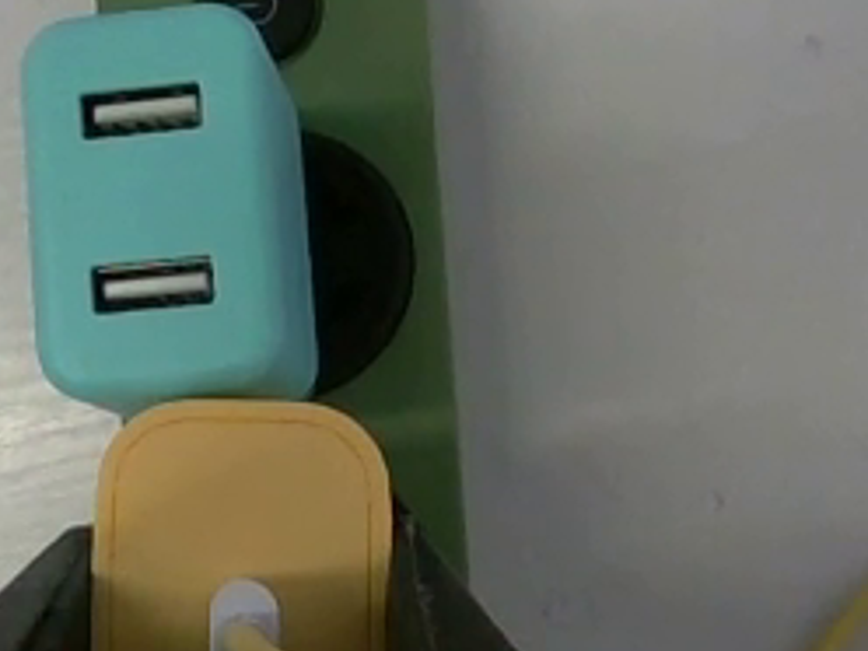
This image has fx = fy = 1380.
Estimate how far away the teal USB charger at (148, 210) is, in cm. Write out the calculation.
Real size: about 2.8 cm
Edge pixels: (34, 219), (303, 199)
Apparent size = sqrt((303 - 34)^2 + (219 - 199)^2) = 270 px
Depth = focal length * real size / apparent size = 1380 * 2.8 / 270 = 14.3 cm
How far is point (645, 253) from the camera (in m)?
0.211
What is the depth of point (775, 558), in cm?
20.6
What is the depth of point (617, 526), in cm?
20.8
